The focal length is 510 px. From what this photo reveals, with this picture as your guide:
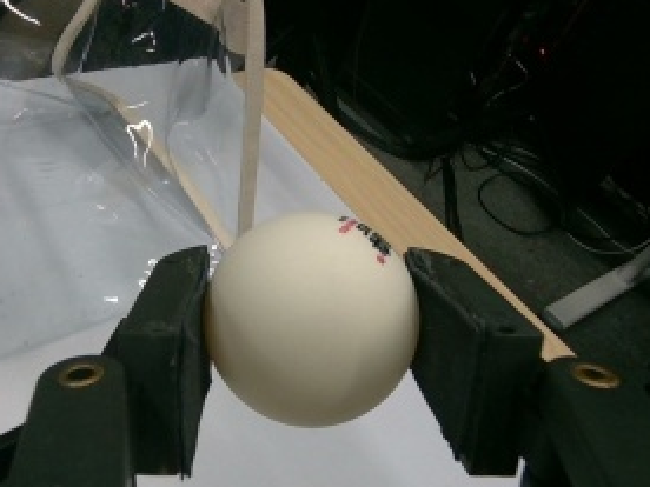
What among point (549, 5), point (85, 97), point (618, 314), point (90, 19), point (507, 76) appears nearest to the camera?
point (90, 19)

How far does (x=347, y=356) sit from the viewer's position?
0.083 meters

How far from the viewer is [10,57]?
372 millimetres

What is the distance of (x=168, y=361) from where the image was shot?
0.069 m

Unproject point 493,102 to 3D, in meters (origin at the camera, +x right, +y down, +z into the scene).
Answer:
(0.564, -0.478, 1.824)

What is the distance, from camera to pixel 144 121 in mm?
427

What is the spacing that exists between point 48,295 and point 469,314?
290 mm

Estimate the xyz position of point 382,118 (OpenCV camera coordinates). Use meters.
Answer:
(0.181, -0.401, 1.695)

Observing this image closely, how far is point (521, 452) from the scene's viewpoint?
7.7 cm

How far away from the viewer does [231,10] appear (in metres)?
0.270

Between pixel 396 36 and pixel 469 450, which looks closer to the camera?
pixel 469 450

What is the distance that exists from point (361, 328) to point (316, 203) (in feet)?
1.141

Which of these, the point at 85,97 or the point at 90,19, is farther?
the point at 85,97

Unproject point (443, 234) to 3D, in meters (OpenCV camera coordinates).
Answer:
(0.107, -0.008, 0.483)

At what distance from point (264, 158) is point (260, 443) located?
25.3 centimetres

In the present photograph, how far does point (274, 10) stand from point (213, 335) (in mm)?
1523

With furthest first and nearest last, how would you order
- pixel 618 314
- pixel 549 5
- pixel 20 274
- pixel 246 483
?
pixel 549 5, pixel 618 314, pixel 20 274, pixel 246 483

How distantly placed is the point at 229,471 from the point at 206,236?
0.550ft

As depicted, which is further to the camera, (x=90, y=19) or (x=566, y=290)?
(x=566, y=290)

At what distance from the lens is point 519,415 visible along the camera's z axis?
0.251 ft

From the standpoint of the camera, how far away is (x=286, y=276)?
0.278 ft

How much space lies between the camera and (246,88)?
276 mm

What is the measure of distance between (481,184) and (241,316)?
1.693 m
